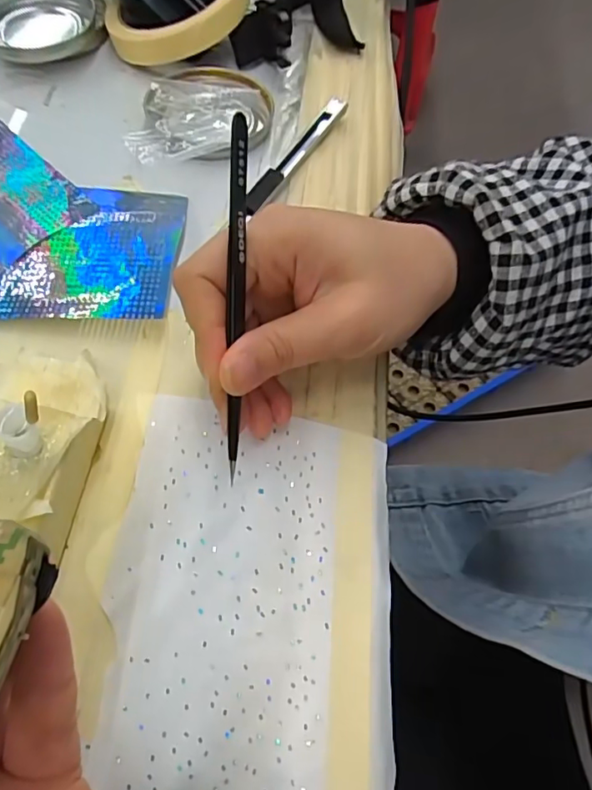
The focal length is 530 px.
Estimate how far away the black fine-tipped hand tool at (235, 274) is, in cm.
20.1
